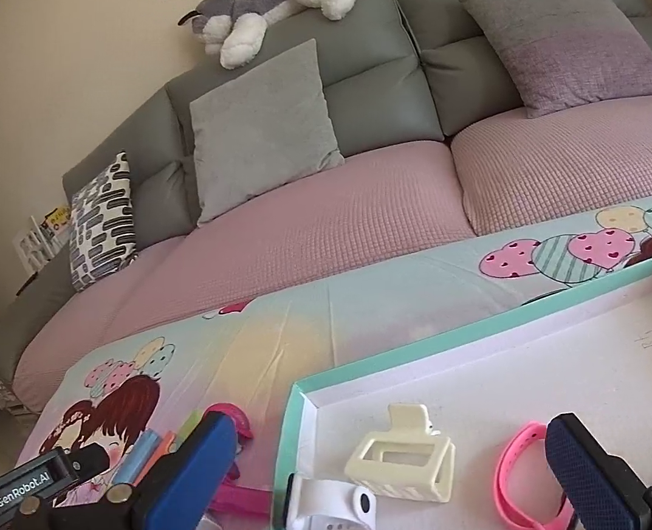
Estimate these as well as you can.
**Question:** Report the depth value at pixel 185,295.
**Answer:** Its depth is about 60.8 centimetres.

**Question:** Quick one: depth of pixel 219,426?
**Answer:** I'd estimate 10.0 centimetres.

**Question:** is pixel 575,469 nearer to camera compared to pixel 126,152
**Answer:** Yes.

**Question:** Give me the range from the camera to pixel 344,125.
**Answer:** Depth: 88.9 centimetres.

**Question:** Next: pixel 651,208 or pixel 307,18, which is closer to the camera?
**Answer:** It's pixel 651,208.

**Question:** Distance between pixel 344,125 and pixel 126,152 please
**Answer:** 82.7 centimetres or so.

